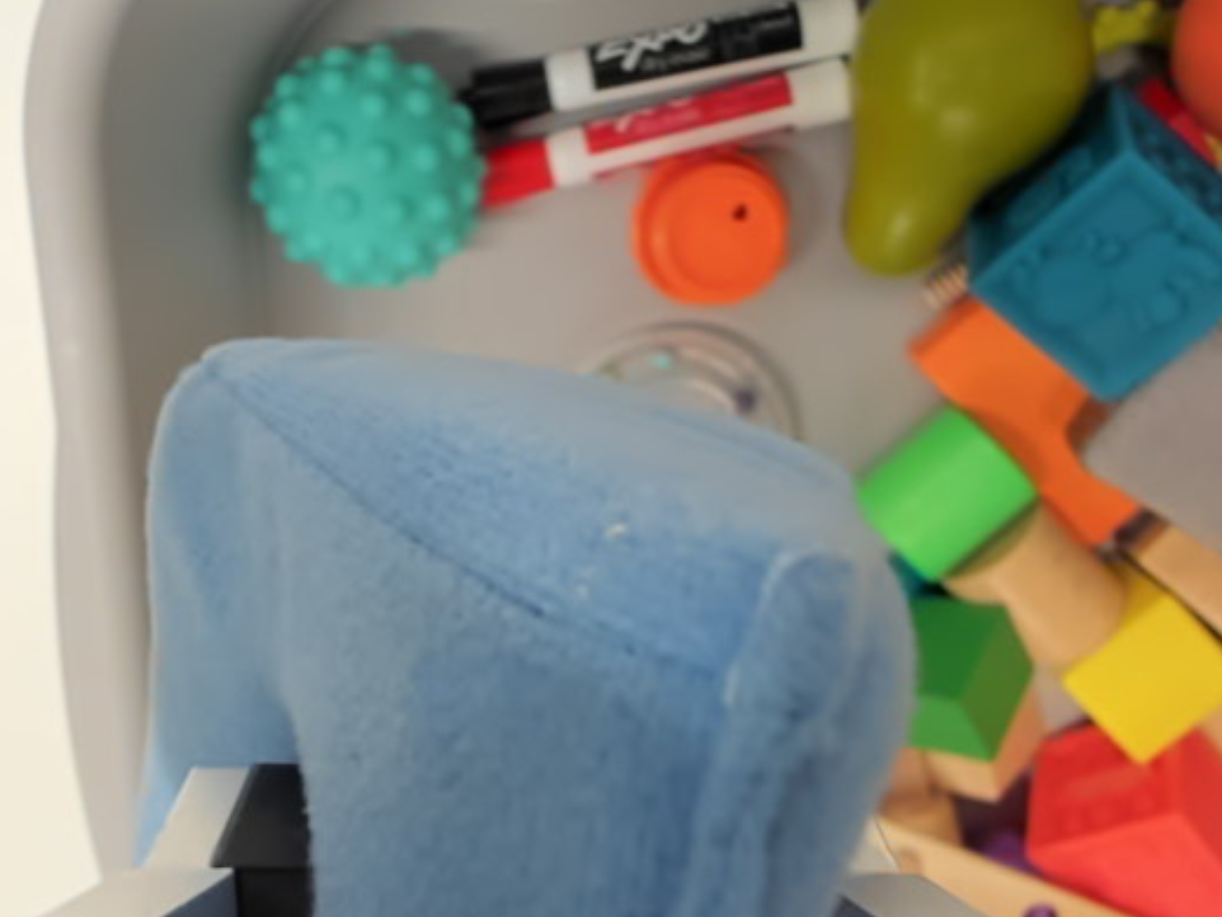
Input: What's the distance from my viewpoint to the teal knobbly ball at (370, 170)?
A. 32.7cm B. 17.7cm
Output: A
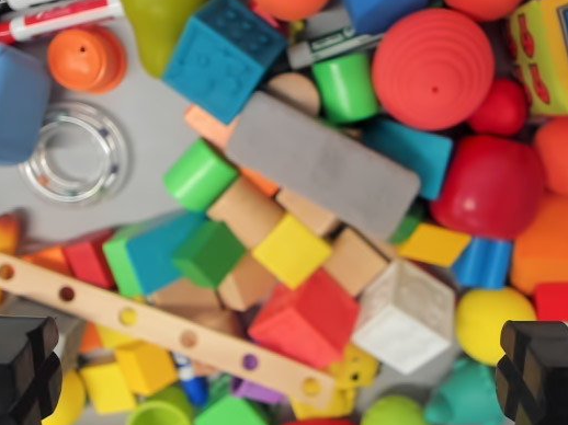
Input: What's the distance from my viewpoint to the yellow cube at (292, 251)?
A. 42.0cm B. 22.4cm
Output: A
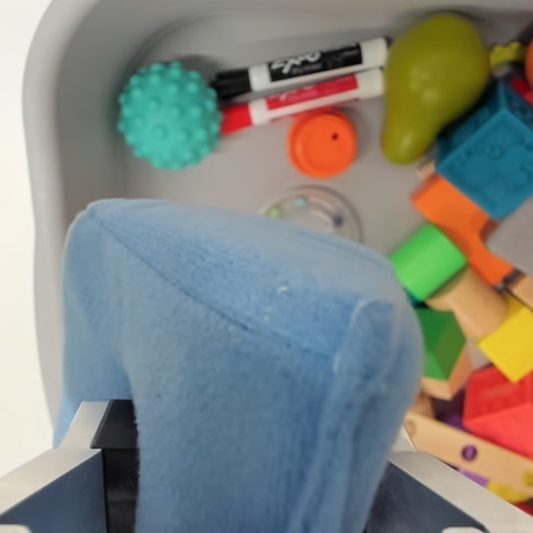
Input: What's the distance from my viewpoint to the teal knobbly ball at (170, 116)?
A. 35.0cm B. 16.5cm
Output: A
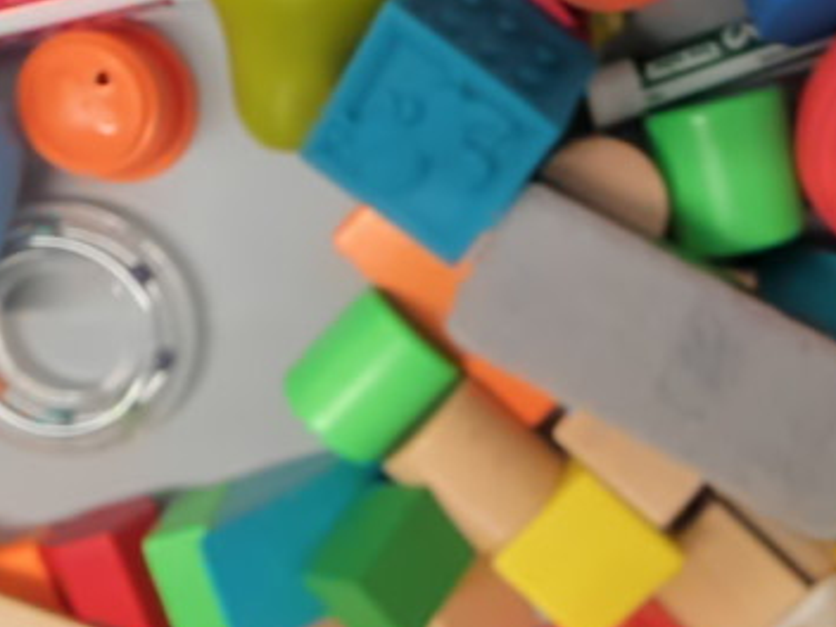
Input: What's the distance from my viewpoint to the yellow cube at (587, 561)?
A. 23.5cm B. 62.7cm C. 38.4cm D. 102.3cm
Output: C
